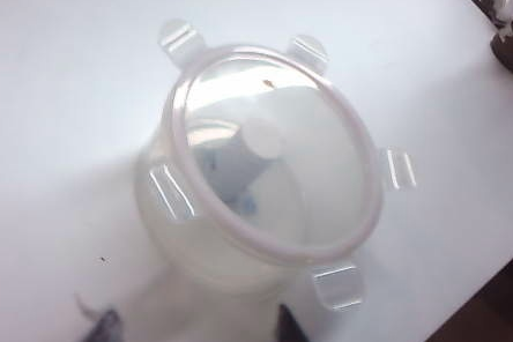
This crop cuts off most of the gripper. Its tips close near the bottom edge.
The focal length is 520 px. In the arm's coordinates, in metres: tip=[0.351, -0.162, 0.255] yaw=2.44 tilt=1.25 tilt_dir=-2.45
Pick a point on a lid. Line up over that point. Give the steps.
Lid: pixel (277, 155)
Going straight down, the gripper lands: below the picture
Error right in the picture ≈ 0.108 m
Error up in the picture ≈ 0.173 m
Picture right, in the arm's axes = (cos(yaw), sin(yaw)) = (cos(2.44), sin(2.44)) = (-0.764, 0.645)
Picture up, in the arm's axes = (-sin(yaw), cos(yaw)) = (-0.645, -0.764)
Move = error right · picture right + error up · picture up = 0.108 · (-0.764, 0.645) + 0.173 · (-0.645, -0.764) = (-0.194, -0.063) m
Target = tip + move = (0.351, -0.162) + (-0.194, -0.063) = (0.157, -0.225) m
Distance to move = √((-0.194)² + (-0.063)²) = 0.204 m
Already lined up (within 0.02 m)? 0.204 ≥ 0.02, so no
